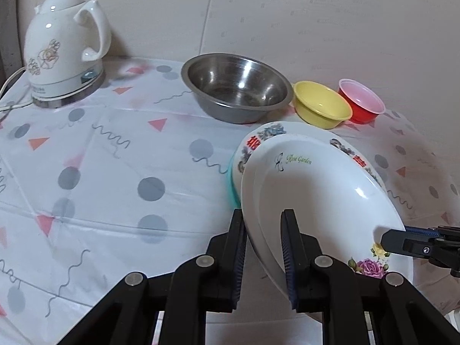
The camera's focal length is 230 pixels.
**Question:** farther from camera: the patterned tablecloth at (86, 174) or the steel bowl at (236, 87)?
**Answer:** My answer is the steel bowl.

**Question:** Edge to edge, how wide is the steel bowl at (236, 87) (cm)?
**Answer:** Looks like 16.2 cm.

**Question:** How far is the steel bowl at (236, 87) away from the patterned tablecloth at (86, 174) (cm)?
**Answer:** Straight line: 28.1 cm.

